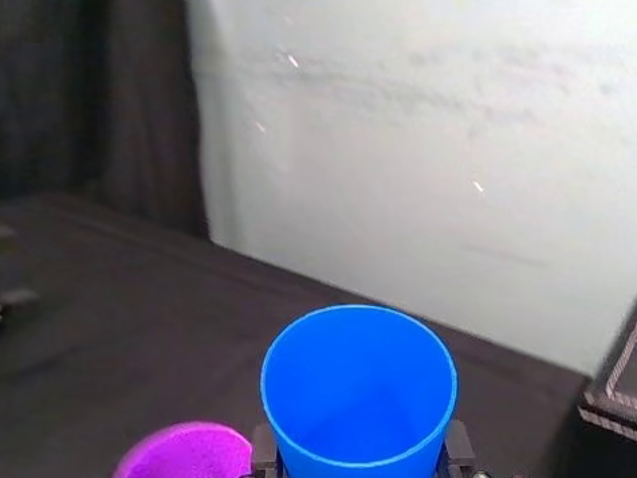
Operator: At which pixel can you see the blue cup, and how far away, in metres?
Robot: (360, 419), 0.194 meters
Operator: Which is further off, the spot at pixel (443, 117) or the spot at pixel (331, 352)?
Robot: spot at pixel (443, 117)
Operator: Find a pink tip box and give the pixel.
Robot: Not found.
